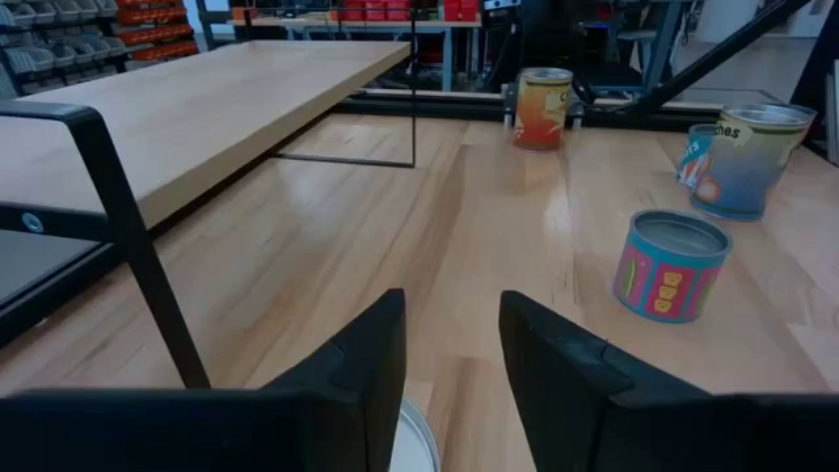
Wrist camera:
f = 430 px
What vertical jog, in the gripper frame, puts the fingertips in line with the silver-topped can at (762,130) in centimeters? Round it.
up: 2 cm
What lateral offset do the fingertips have to make up to be aligned with the silver-topped can at (762,130) in centimeters? Round it.
right: 29 cm
